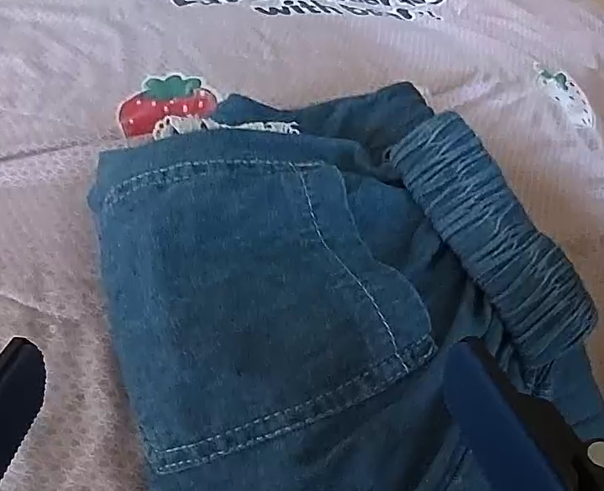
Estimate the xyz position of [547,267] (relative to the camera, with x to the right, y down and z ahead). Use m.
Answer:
(0.082, 0.008, 0.159)

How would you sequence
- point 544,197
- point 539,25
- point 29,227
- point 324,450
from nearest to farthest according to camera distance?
point 324,450 → point 29,227 → point 544,197 → point 539,25

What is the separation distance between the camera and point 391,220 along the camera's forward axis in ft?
0.59

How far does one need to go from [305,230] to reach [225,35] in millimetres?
228

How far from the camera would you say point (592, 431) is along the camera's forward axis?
0.18 m

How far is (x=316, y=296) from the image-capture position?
0.517ft

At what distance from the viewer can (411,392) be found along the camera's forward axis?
0.14 m

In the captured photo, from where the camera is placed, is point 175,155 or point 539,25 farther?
point 539,25

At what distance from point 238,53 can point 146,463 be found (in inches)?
10.48

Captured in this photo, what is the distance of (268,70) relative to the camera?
32.2 cm

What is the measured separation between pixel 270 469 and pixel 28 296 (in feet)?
0.40

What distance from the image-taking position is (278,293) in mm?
157

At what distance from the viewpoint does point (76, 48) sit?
302 mm

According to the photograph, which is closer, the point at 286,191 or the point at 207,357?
the point at 207,357

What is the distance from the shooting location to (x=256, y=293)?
0.16 meters

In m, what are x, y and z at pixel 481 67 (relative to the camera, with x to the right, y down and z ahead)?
(0.144, -0.135, 0.372)

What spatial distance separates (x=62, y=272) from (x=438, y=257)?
0.15m

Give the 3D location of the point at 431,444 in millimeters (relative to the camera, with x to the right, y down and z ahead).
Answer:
(38, 56, 136)

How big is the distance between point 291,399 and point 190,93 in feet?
0.69

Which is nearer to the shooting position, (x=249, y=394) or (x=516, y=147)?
(x=249, y=394)

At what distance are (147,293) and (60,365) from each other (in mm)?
52

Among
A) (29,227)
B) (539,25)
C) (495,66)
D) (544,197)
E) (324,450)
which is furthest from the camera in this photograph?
(539,25)

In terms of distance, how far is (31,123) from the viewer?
0.25 metres
